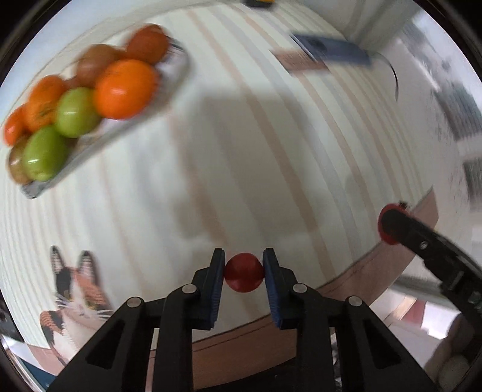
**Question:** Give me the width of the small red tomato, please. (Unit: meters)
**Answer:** Measured across, the small red tomato comes to 0.026 meters.

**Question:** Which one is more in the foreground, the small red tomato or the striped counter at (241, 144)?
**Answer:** The nearer to the camera, of the small red tomato and the striped counter, is the small red tomato.

